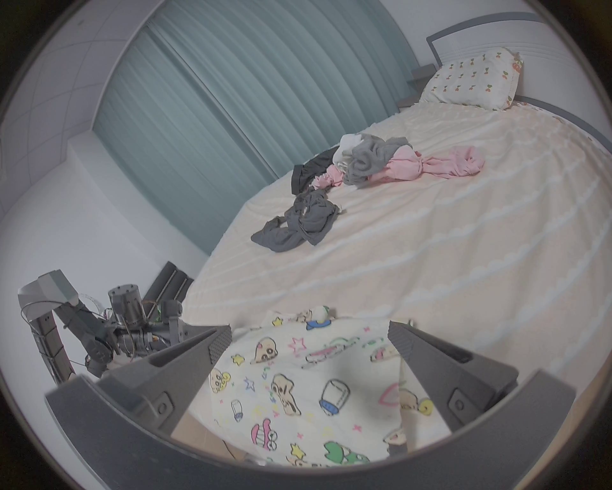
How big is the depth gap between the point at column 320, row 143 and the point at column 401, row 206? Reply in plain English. Just about 3 ft.
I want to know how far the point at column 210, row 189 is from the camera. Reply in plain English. 5 ft, roughly.
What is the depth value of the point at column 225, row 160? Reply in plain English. Around 5 ft.
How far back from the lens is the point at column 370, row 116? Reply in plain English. About 4 ft from the camera.
